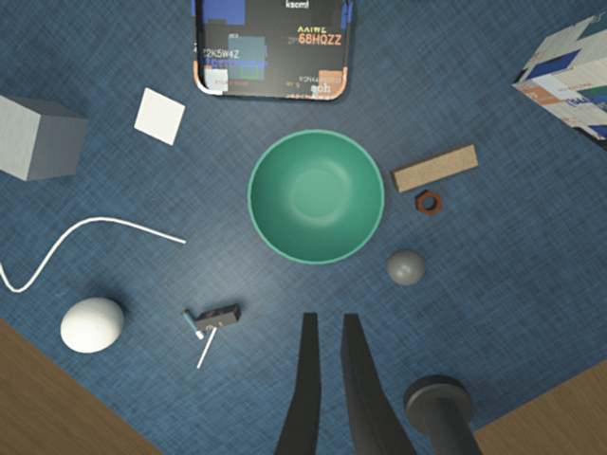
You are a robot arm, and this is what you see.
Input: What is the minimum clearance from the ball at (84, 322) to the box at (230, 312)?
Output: 94 mm
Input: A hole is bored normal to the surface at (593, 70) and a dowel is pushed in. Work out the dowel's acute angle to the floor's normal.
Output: 90°
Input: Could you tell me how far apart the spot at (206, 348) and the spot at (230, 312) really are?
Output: 84 mm
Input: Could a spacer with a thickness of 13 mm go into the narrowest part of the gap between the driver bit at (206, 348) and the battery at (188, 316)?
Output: No
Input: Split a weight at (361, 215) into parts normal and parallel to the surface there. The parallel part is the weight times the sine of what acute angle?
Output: 54°
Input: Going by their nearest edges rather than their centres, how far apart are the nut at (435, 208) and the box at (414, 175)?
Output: 12 mm
